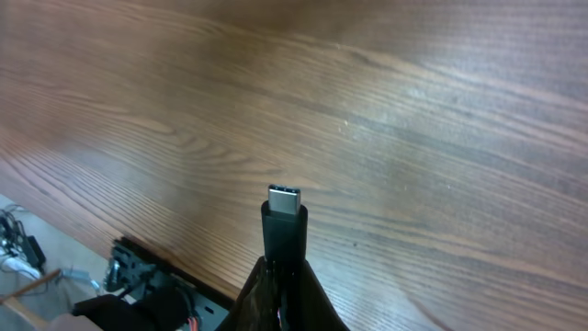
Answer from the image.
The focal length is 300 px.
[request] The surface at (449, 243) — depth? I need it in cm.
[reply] 31.7 cm
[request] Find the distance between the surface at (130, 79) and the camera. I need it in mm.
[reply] 466 mm
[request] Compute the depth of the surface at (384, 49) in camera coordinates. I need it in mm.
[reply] 326 mm
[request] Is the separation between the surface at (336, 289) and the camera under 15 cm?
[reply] no
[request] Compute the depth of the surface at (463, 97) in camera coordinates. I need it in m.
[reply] 0.302 m
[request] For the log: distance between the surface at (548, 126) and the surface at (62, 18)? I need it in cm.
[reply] 71.8 cm
